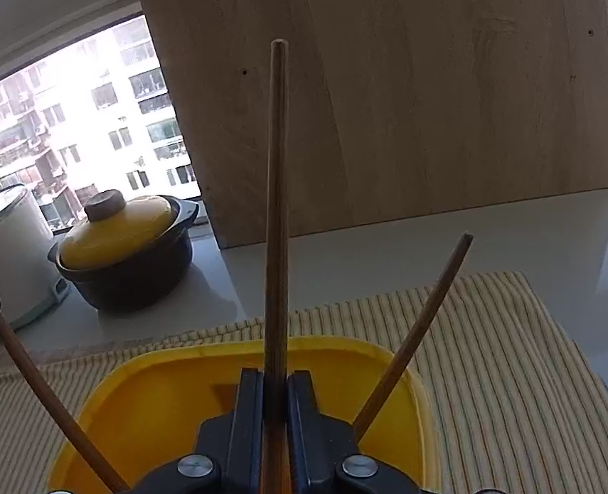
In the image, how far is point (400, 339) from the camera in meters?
0.35

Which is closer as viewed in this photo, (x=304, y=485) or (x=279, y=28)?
(x=304, y=485)

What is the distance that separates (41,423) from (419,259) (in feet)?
1.37

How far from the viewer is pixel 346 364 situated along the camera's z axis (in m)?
0.18

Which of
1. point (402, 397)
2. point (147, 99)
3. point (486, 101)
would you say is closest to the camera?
point (402, 397)

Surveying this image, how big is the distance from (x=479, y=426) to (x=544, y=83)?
15.26 inches

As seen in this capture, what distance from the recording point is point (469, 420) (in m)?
0.28

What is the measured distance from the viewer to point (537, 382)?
0.28 metres

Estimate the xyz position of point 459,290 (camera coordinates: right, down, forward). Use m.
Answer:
(0.142, 0.038, 0.382)

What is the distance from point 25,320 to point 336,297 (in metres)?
0.40

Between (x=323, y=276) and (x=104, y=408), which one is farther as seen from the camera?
(x=323, y=276)

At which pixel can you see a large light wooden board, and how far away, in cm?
(392, 55), 42.9 cm

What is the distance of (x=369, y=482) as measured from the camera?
0.241 feet

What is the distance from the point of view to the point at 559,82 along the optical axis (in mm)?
429

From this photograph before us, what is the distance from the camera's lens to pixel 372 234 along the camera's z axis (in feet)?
1.67

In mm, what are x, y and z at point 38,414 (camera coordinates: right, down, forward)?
(-256, 163, 347)

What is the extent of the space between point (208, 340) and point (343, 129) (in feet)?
0.87

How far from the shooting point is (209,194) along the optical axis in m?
0.51
